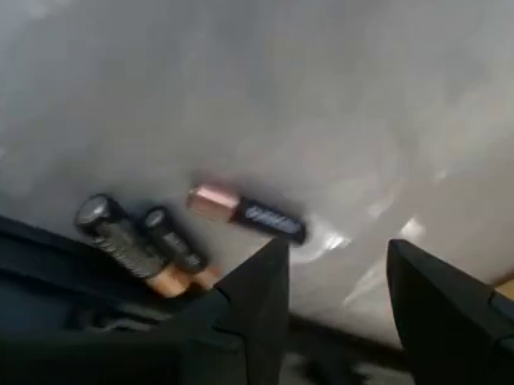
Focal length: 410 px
Query: Test item: indicate whether the copper-topped dark battery at (104, 224) is located left or right of the gripper.
Result: left
Query: How much farther forward along the tool axis is the copper-topped dark battery at (104, 224) than the fingertips in millimeters?
Result: 20 mm
